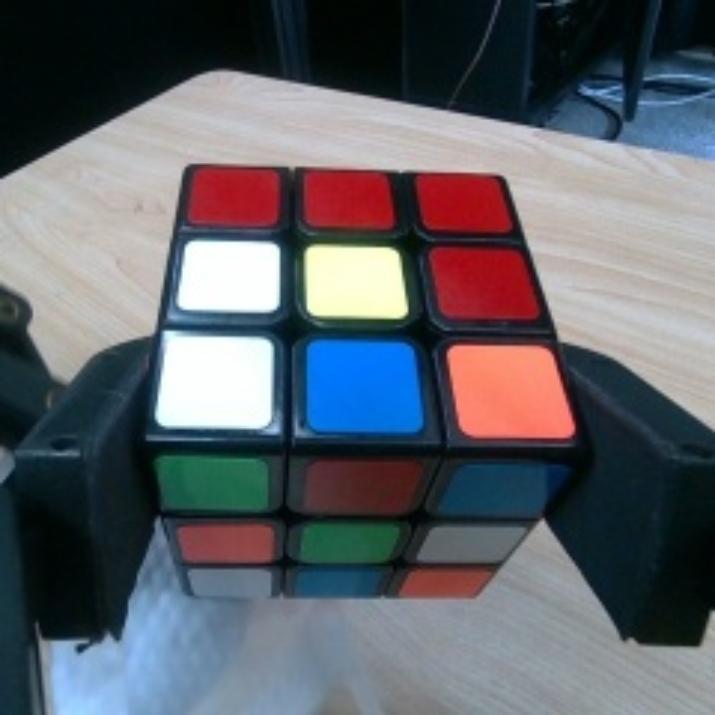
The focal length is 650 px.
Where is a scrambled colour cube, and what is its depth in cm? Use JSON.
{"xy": [358, 388], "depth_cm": 7.6}
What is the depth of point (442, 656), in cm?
19.3
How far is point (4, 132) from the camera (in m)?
0.88
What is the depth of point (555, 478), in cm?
7.9
